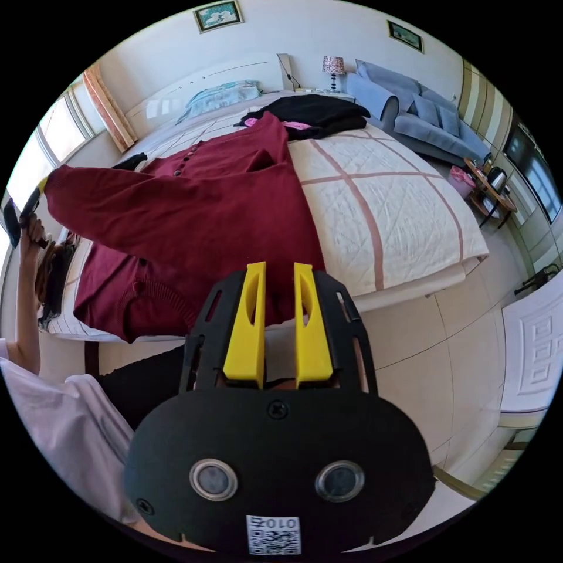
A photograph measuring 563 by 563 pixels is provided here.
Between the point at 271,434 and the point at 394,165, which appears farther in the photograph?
the point at 394,165

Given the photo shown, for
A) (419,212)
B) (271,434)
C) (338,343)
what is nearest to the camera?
(271,434)

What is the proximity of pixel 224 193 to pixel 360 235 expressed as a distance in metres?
0.206

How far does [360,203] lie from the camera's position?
0.189 metres

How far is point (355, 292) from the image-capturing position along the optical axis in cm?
20.0

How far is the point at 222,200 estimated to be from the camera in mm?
216

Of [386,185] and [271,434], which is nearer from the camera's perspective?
[271,434]

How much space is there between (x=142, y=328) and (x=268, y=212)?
0.291 m

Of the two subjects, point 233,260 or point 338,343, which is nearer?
point 338,343

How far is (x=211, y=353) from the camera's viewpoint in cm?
6.5

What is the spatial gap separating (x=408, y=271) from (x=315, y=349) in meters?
0.206

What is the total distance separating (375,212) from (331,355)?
0.202 metres

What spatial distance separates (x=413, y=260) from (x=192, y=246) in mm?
301

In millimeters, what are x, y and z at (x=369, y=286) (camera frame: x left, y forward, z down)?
(-116, 197, -1)

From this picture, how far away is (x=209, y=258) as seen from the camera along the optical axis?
19.3 cm

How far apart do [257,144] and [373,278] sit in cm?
37.1

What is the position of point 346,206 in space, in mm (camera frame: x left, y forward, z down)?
(-86, 191, -105)

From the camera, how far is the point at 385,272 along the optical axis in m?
0.189

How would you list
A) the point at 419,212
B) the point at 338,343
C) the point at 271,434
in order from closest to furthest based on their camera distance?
the point at 271,434
the point at 338,343
the point at 419,212

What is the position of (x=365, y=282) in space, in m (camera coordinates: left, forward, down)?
(-0.109, 0.195, -0.006)

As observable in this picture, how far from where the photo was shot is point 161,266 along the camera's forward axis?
0.664ft

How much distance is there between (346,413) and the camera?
4.2 centimetres

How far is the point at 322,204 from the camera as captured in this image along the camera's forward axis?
7.75 inches
